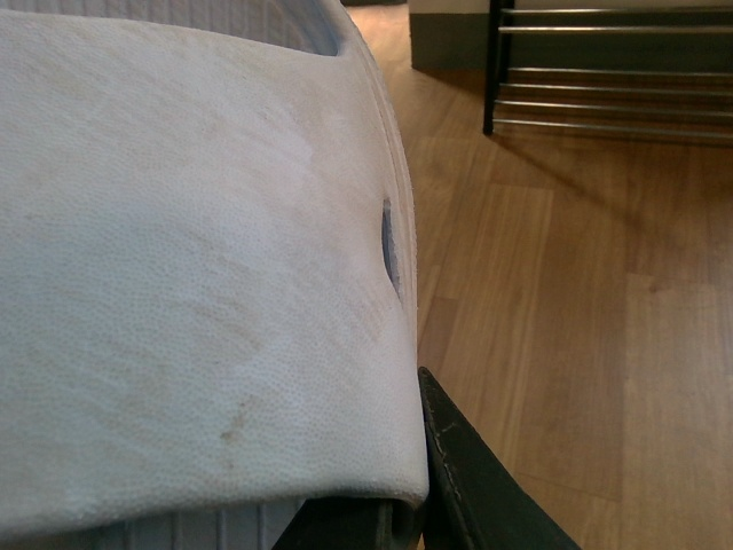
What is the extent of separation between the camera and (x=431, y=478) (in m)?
0.071

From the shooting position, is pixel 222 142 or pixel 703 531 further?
pixel 703 531

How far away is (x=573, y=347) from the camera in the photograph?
1.839ft

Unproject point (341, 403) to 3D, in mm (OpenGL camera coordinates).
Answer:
(-3, -17, -62)

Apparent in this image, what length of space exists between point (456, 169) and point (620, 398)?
1.450 feet

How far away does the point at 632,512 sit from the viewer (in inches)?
17.63

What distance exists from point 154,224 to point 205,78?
0.091ft

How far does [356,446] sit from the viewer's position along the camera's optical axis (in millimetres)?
62

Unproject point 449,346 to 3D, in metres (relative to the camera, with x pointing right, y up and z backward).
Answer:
(0.106, -0.085, -0.586)

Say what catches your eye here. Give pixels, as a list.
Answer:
- rack (607, 81)

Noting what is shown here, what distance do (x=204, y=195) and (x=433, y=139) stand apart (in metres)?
0.830

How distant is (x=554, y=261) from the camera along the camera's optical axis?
0.640 m

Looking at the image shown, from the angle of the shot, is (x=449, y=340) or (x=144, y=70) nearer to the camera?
(x=144, y=70)

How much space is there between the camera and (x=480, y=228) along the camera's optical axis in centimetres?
69.3

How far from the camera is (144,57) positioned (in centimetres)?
7.1

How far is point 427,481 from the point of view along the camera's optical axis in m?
0.068

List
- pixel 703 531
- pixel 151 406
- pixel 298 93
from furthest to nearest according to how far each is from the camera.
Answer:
pixel 703 531, pixel 298 93, pixel 151 406
